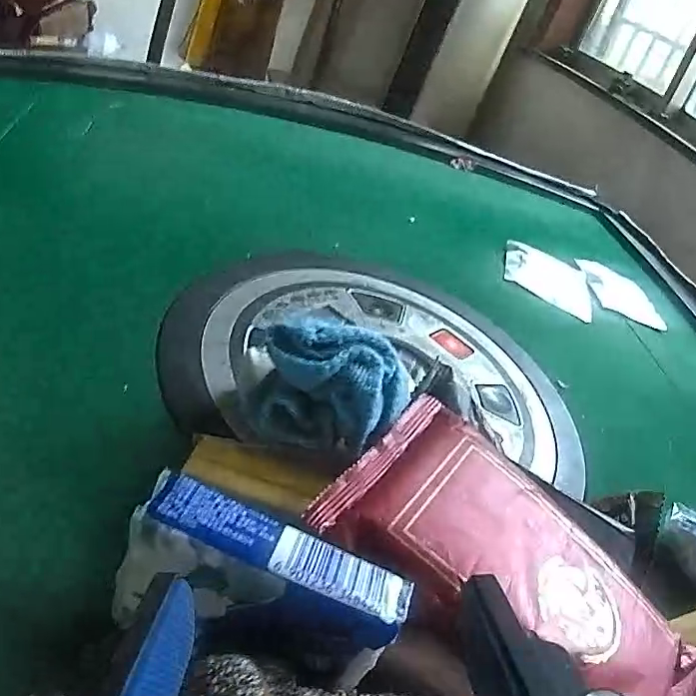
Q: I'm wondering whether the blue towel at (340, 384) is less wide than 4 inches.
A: yes
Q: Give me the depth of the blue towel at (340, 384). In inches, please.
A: about 8.0 inches
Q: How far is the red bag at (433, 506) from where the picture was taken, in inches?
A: about 7.3 inches
